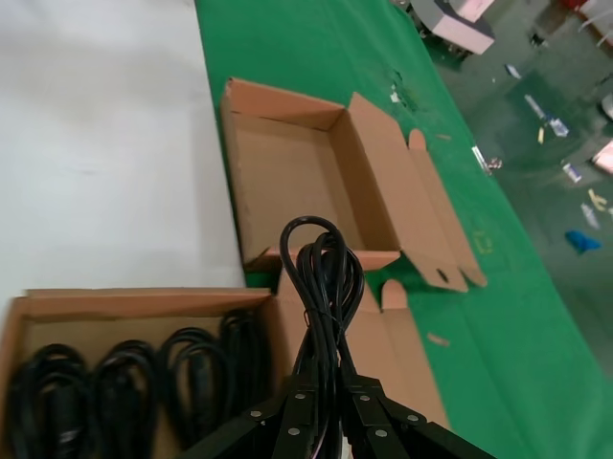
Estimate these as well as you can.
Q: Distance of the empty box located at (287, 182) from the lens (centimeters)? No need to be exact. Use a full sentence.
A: The distance from the camera to the empty box located at (287, 182) is 49 cm.
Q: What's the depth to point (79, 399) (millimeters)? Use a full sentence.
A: In camera coordinates, point (79, 399) has a depth of 244 mm.
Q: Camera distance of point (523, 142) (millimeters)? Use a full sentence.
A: Point (523, 142) is at a depth of 2973 mm.
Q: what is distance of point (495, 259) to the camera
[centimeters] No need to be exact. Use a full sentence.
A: Looking through the camera, point (495, 259) is about 63 cm away.
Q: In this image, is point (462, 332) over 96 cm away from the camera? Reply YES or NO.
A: NO
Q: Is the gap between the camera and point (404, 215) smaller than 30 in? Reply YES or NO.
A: YES
